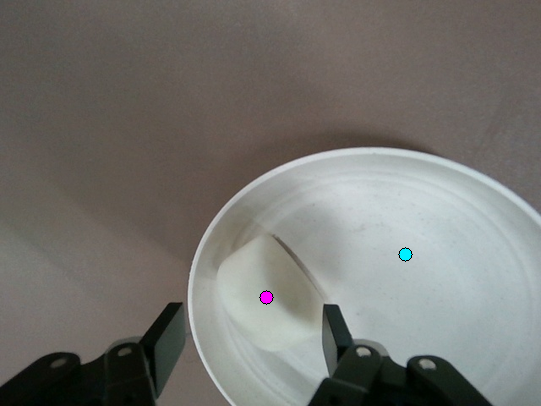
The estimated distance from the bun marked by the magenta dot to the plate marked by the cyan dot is 7.9 cm.
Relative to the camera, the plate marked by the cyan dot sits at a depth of 17.2 cm.
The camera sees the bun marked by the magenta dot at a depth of 18.3 cm.
